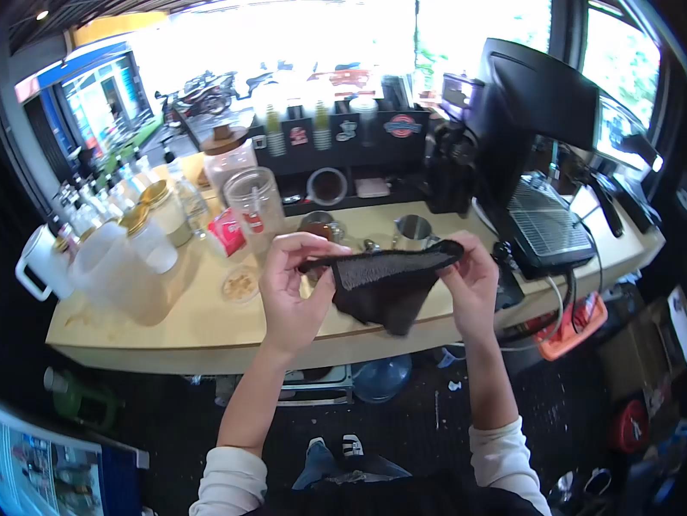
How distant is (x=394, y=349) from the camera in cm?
59.7

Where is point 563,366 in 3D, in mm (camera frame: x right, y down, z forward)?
(1431, 670, 1140)

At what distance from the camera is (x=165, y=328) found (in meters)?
0.46

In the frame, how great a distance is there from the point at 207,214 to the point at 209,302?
0.807ft

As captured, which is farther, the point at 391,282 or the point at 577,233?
the point at 577,233

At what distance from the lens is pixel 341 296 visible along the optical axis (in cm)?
39.6

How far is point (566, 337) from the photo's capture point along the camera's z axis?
2.896 feet

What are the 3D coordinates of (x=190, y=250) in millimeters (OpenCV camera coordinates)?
(-390, -21, 596)

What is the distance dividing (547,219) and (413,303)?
474mm

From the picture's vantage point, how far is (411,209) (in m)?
0.68

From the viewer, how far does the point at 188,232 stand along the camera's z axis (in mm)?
607

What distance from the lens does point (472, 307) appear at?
23.6cm

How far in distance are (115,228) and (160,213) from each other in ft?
0.62

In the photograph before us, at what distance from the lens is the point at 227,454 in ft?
0.80

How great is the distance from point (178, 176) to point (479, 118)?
0.69 metres

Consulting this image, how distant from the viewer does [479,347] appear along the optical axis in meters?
0.26

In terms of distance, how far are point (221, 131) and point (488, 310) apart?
0.63m

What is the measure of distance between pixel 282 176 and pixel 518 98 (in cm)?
56.8

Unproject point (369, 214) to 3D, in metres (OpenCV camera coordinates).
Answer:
(0.066, -0.111, 0.670)
